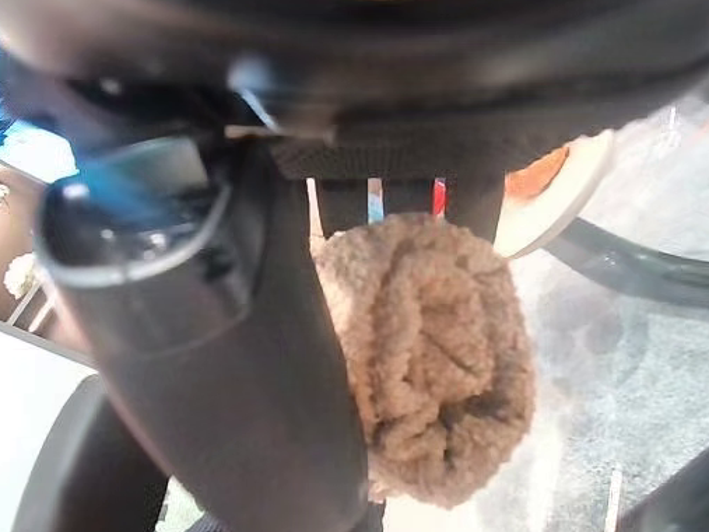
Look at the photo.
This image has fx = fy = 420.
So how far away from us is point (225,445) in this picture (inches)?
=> 2.7 inches
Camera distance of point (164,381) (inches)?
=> 2.4 inches
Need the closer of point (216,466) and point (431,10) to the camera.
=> Point (431,10)
